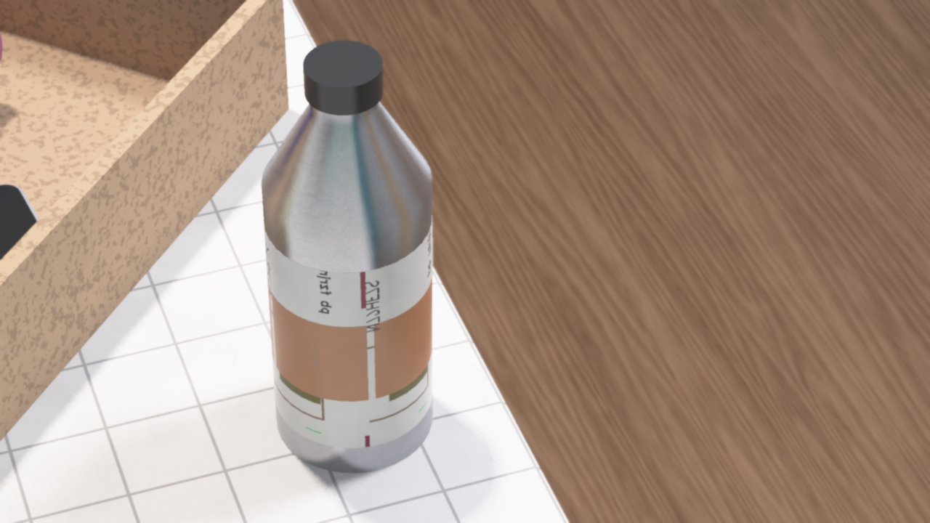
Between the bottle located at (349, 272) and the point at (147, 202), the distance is 18.0 cm.
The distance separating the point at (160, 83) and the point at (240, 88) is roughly 8.3 cm.
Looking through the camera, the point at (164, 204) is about 105.7 cm away.
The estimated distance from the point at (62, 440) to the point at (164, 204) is 13.2 cm.
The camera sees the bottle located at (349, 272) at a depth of 89.4 cm.
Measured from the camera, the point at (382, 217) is 88.4 cm away.
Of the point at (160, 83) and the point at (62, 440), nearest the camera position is the point at (62, 440).
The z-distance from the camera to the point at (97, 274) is 101.7 cm.
